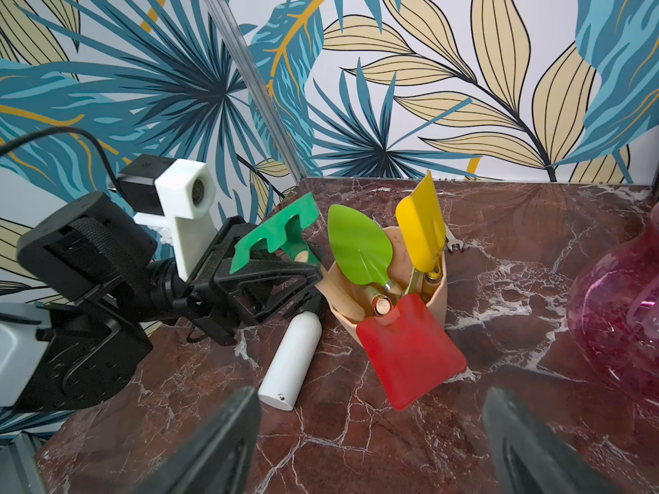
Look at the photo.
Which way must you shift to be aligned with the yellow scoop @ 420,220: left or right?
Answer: right
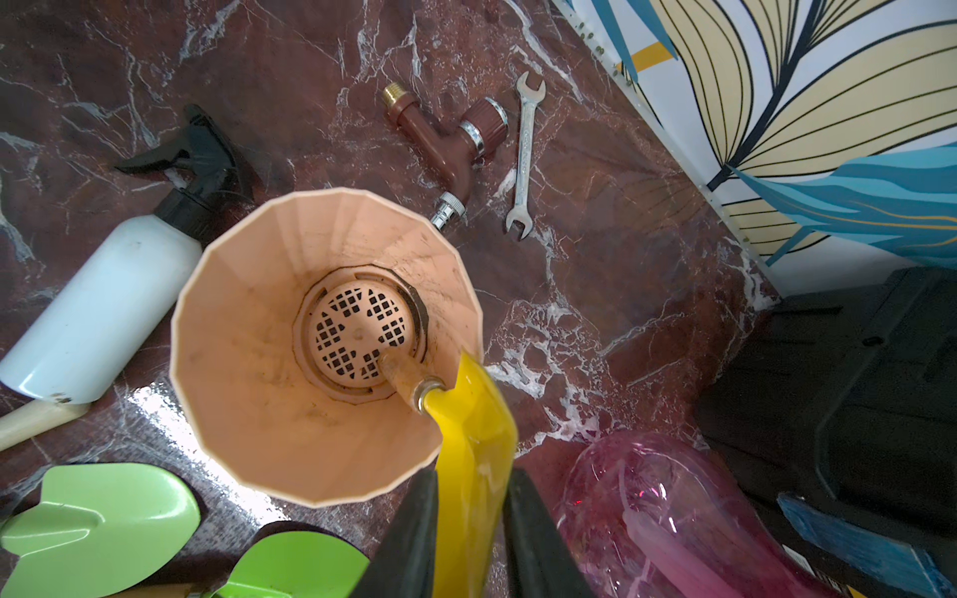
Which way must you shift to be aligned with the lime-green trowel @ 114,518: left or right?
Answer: left
